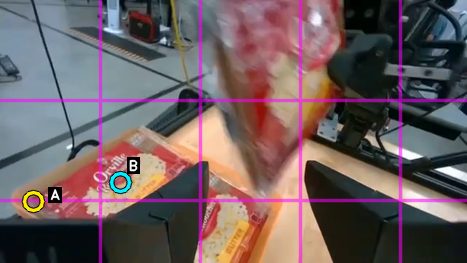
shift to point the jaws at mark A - Left: 20.9 cm, down: 8.5 cm
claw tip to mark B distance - 22.2 cm
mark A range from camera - 22.9 cm
